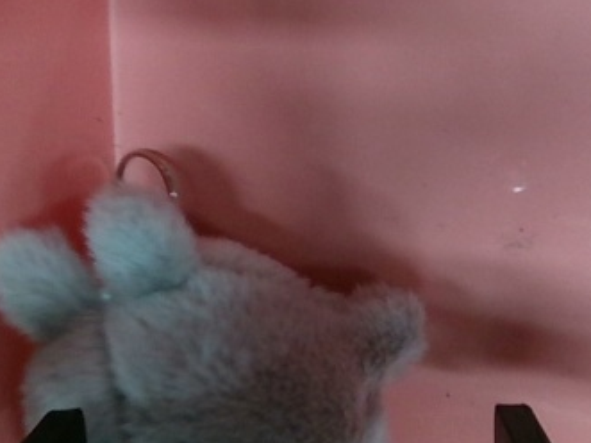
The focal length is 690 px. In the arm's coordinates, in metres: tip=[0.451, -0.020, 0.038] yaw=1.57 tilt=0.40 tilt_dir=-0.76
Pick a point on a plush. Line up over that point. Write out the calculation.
Plush: at (227, 379)
Where the gripper would land: (290, 418)
Gap right in the picture ~ -0.007 m
Gap up in the picture ~ 0.024 m
Picture right, in the arm's axes = (cos(yaw), sin(yaw)) = (cos(1.57), sin(1.57)) = (0.001, 1.000)
Picture up, in the arm's axes = (-sin(yaw), cos(yaw)) = (-1.000, 0.001)
Move = gap right * picture right + gap up * picture up = -0.007 * (0.001, 1.000) + 0.024 * (-1.000, 0.001) = (-0.024, -0.007) m
Target = tip + move = (0.451, -0.020) + (-0.024, -0.007) = (0.427, -0.027) m
Distance to move = sqrt((-0.024)**2 + (-0.007)**2) = 0.025 m
Lined up before the move (within 0.02 m)? 0.025 >= 0.02, so no
